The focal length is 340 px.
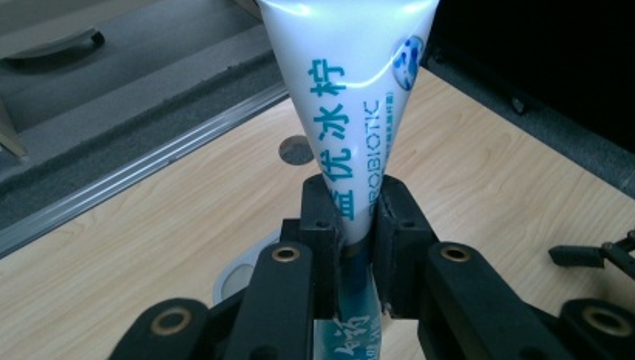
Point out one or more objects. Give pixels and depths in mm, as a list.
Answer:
- white-and-teal toothpaste tube (353, 105): 74 mm

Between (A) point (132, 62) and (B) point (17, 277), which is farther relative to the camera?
(A) point (132, 62)

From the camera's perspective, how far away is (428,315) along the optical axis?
0.075 metres

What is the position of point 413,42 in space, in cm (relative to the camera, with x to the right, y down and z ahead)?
(2.0, -2.9, 7.1)

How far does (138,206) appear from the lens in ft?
1.251

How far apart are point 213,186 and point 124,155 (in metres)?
0.978

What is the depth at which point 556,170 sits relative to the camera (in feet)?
1.331

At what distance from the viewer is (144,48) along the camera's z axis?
1.523 m

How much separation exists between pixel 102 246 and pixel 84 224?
0.128 feet

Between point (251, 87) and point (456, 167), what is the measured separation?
114.2 cm

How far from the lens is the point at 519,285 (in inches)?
12.90

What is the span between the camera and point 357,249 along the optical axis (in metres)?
0.094

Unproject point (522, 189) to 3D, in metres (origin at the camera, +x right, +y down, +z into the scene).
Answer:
(0.241, 0.011, 0.390)

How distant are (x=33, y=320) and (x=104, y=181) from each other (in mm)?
925

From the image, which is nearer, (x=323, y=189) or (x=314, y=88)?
(x=314, y=88)

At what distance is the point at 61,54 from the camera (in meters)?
1.497

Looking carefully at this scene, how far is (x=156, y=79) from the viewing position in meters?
1.404

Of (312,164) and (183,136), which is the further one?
(183,136)
